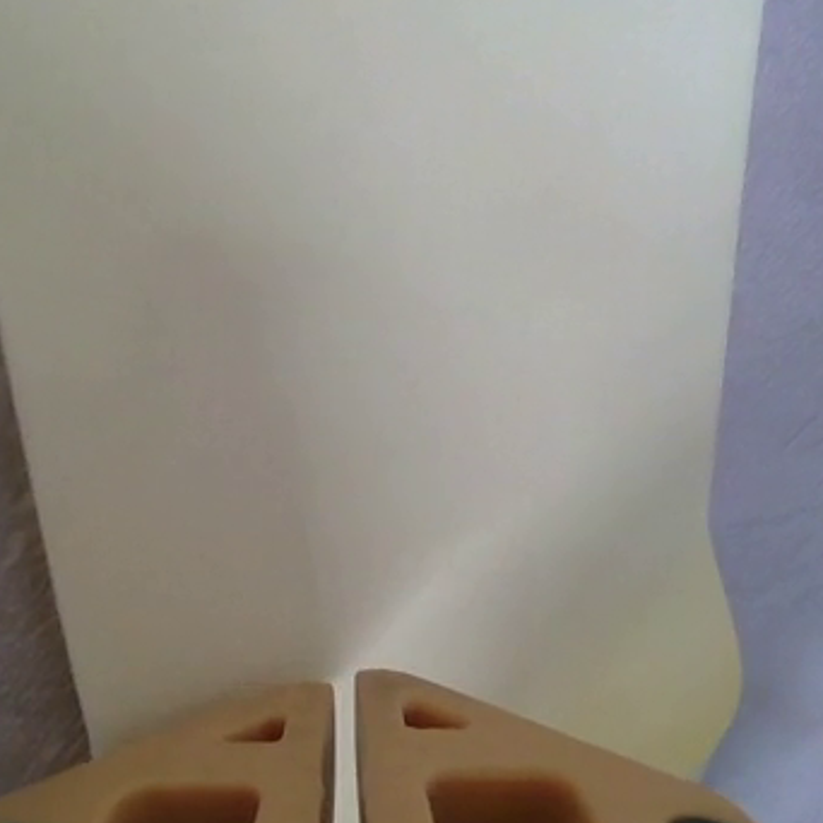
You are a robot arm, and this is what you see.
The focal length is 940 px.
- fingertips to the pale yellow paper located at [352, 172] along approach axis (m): 0.015
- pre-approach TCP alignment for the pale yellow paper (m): right by 0.001; up by 0.051
